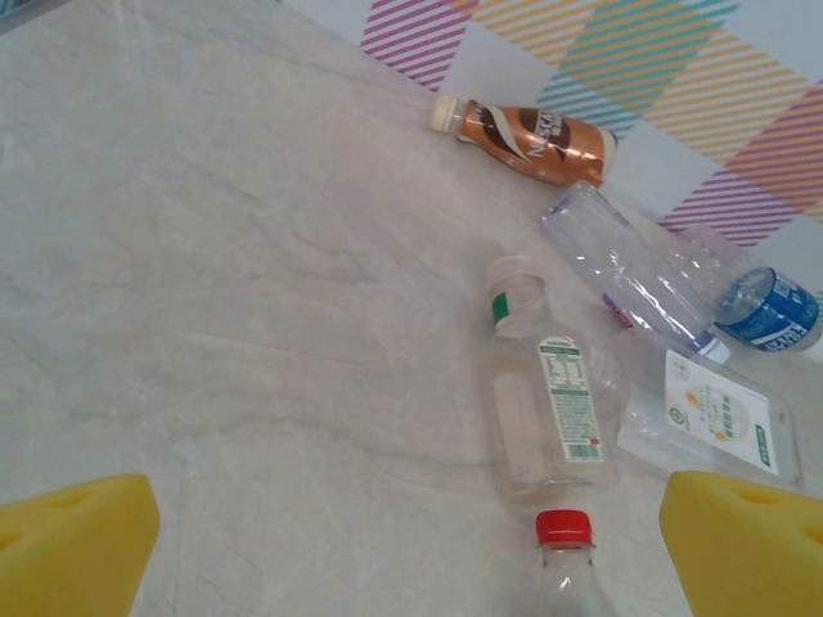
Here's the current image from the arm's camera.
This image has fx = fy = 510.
To guard the blue label at (785, 318) against a sideways collision with the green-and-white label at (561, 359), on which side of the blue label at (785, 318) should a bumper go, left or right?
Answer:
left
After a horizontal flip of the image, would the red cap at (561, 527) sit on the right side of the blue label at (785, 318)?
Answer:
yes
Does the green-and-white label at (561, 359) appear somewhere other than right of the photo's centre?
Answer:
no
Suppose the red cap at (561, 527) and the blue label at (785, 318) were shifted, keeping their distances from the camera, so it looked straight through both. Which would be in front, the blue label at (785, 318) or the red cap at (561, 527)?
Answer:
the red cap
